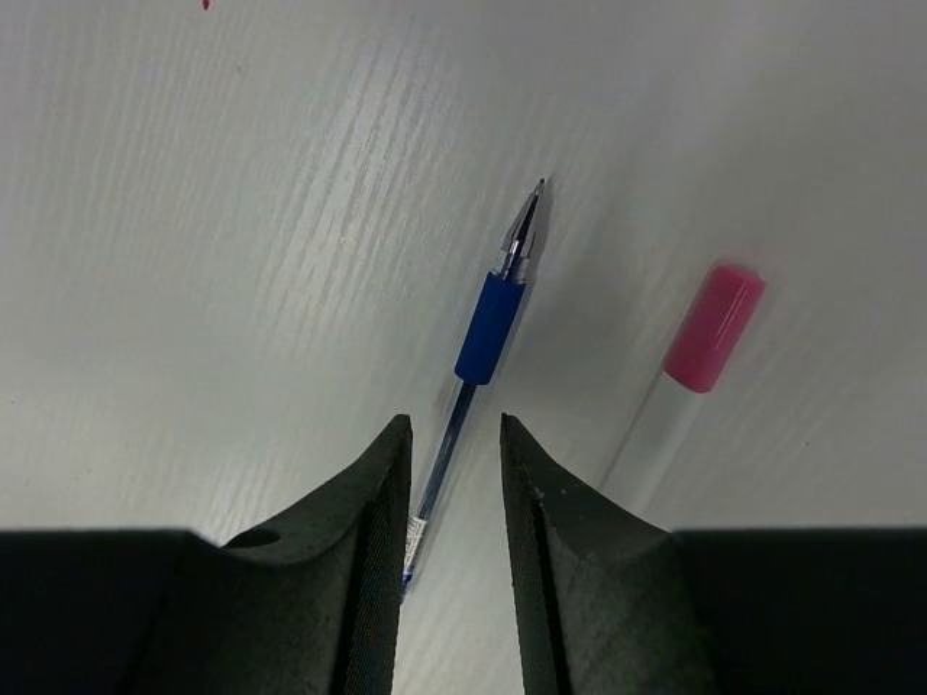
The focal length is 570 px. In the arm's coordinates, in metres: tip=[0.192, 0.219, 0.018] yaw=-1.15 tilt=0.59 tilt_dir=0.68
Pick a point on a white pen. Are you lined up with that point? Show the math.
White pen: pixel (710, 332)
Where the gripper would land: (461, 408)
Offset right in the image ≈ 0.062 m
Offset up in the image ≈ 0.027 m
Image right, in the arm's axes = (cos(yaw), sin(yaw)) = (cos(-1.15), sin(-1.15)) = (0.408, -0.913)
Image up, in the arm's axes = (-sin(yaw), cos(yaw)) = (0.913, 0.408)
Move = offset right * image right + offset up * image up = 0.062 * (0.408, -0.913) + 0.027 * (0.913, 0.408) = (0.050, -0.046) m
Goal = tip + move = (0.192, 0.219) + (0.050, -0.046) = (0.242, 0.173) m
Length of the move = sqrt(0.050^2 + (-0.046)^2) = 0.068 m
Lined up (within 0.02 m)? 0.068 >= 0.02, so no
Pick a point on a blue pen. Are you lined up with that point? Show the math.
Blue pen: pixel (490, 325)
Where the gripper would land: (461, 408)
Offset right in the image ≈ 0.007 m
Offset up in the image ≈ 0.026 m
Image right, in the arm's axes = (cos(yaw), sin(yaw)) = (cos(-1.15), sin(-1.15)) = (0.408, -0.913)
Image up, in the arm's axes = (-sin(yaw), cos(yaw)) = (0.913, 0.408)
Move = offset right * image right + offset up * image up = 0.007 * (0.408, -0.913) + 0.026 * (0.913, 0.408) = (0.027, 0.004) m
Goal = tip + move = (0.192, 0.219) + (0.027, 0.004) = (0.219, 0.223) m
Length of the move = sqrt(0.027^2 + 0.004^2) = 0.027 m
Lined up (within 0.02 m)? 0.027 >= 0.02, so no
